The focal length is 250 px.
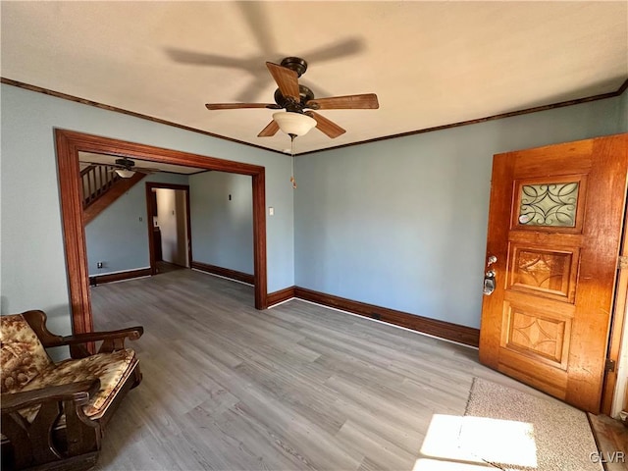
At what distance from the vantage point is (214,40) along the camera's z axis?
1443 millimetres

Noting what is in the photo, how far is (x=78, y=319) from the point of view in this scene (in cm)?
226

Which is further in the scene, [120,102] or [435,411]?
[120,102]

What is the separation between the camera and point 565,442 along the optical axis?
5.39ft

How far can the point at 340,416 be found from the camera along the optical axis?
187cm

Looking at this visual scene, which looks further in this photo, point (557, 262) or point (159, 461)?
point (557, 262)

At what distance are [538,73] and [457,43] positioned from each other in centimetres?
78

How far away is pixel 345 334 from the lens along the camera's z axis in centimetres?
314

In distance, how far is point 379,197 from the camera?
3.38 m

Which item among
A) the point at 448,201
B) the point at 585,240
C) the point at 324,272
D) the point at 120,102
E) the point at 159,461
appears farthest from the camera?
the point at 324,272

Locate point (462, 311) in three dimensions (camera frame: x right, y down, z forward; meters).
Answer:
(1.67, 0.85, 2.84)

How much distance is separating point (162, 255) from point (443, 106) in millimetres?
7953

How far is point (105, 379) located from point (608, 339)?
3525 mm

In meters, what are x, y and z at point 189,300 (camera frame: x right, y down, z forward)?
(-2.09, 1.10, 4.27)

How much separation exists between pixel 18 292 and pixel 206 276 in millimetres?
3908

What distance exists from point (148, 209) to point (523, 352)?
6864mm

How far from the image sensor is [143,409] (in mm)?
1933

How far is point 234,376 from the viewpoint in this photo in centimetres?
233

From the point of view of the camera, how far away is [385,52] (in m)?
1.55

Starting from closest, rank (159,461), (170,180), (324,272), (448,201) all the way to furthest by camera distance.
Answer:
(159,461), (448,201), (324,272), (170,180)

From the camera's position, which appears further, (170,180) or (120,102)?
(170,180)

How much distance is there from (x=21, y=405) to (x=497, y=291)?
3.37 metres

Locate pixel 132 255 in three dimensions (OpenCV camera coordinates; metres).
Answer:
(-4.03, 0.45, 5.64)
